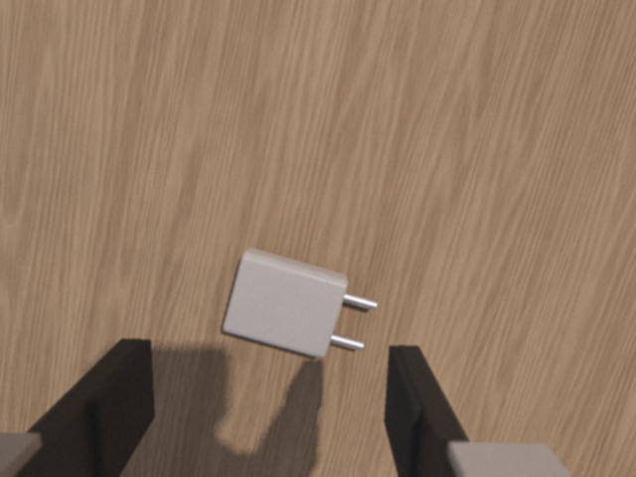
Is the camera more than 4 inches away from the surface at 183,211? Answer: yes
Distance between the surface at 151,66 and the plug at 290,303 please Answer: 4.4 inches
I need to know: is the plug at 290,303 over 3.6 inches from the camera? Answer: yes
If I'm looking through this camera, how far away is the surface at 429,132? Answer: 7.0 inches
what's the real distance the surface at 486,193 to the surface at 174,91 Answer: 5.4 inches
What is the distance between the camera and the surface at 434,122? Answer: 7.0 inches
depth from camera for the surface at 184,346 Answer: 7.6 inches
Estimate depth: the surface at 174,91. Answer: 6.9 inches
